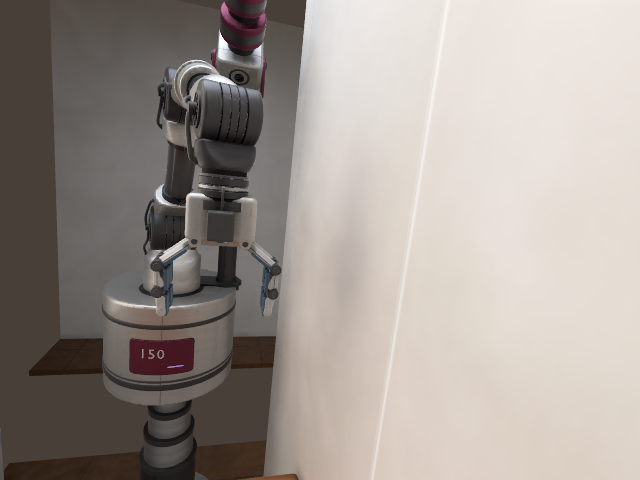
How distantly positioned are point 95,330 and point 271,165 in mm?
1954

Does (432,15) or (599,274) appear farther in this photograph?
(432,15)

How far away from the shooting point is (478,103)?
23.9cm

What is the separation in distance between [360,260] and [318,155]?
316 mm

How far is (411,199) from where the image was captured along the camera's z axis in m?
0.319

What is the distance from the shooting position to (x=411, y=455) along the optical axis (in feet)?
0.965

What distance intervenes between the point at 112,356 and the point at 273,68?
248.4cm

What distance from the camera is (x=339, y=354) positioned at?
48.9 cm

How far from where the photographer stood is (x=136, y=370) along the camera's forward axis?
83.3 cm

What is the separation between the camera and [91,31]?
2.396 m

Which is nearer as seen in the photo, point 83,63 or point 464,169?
point 464,169

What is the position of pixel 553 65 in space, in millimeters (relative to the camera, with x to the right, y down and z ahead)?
(124, -92, 183)

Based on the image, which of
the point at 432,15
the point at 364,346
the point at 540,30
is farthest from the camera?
the point at 364,346

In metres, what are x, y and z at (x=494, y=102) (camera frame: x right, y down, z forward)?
(0.113, -0.089, 0.224)

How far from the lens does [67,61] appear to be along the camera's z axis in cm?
239.8

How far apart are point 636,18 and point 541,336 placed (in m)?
0.149

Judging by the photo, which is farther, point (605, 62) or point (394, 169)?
point (394, 169)

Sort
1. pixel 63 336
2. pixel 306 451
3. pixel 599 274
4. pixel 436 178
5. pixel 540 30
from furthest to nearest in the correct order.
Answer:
1. pixel 63 336
2. pixel 306 451
3. pixel 436 178
4. pixel 540 30
5. pixel 599 274

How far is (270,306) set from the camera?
0.472 m

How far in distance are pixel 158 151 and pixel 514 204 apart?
2866 mm

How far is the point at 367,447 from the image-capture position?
380 millimetres

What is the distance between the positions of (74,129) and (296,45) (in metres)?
1.756

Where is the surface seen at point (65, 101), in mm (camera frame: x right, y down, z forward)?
(-1792, -975, 2442)
